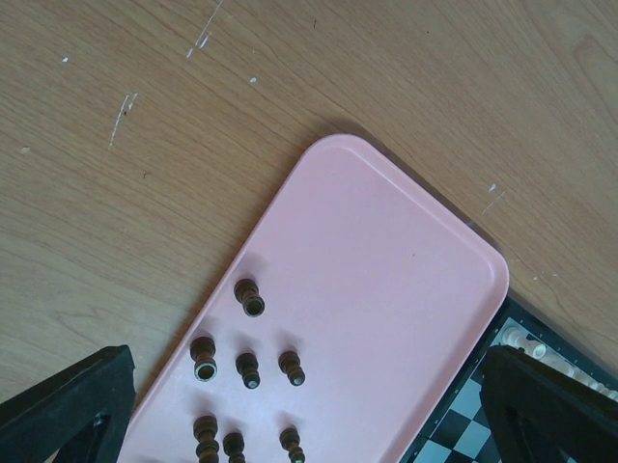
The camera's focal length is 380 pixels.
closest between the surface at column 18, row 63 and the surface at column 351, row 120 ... the surface at column 18, row 63
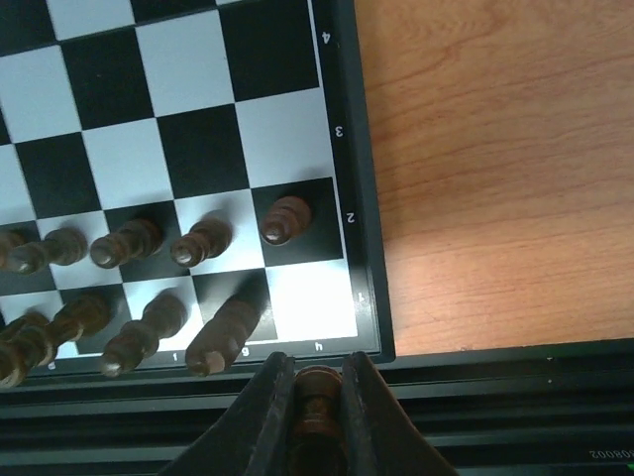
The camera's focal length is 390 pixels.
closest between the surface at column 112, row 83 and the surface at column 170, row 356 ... the surface at column 112, row 83
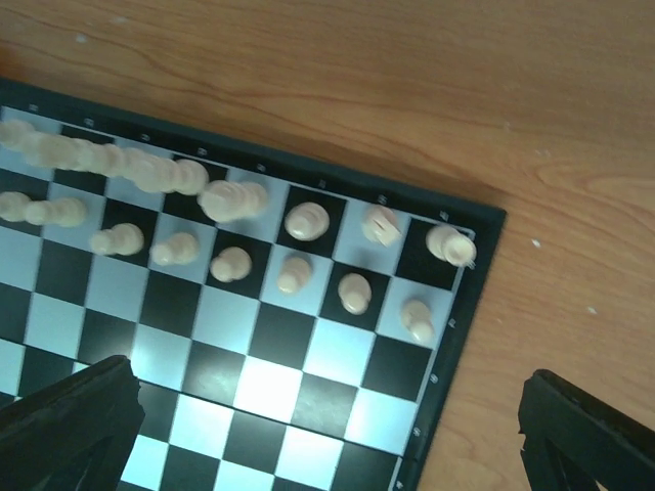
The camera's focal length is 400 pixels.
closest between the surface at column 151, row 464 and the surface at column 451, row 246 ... the surface at column 451, row 246
